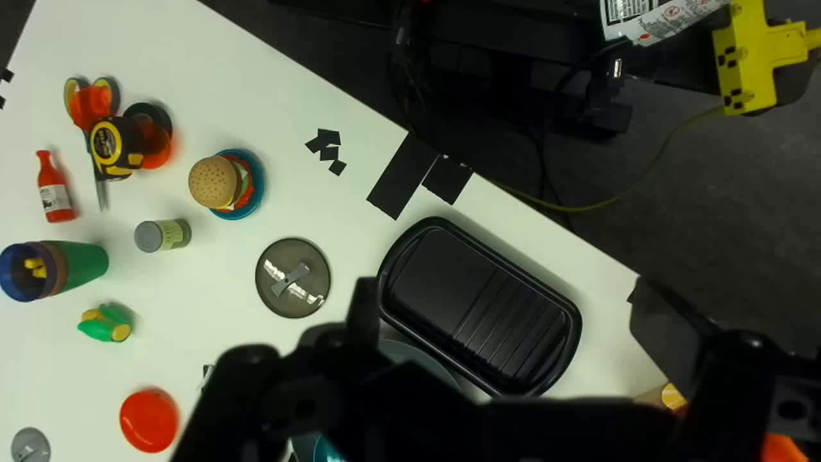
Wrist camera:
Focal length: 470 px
[request] Give your best guess for how wide the lid at (292, 265) is.
[reply] 111mm
[request] Give the depth of the green can at (163, 235) relative to the camera.
[reply] 638mm
[request] So how far away from us is the blue plate at (229, 215) in this picture?
[reply] 659mm
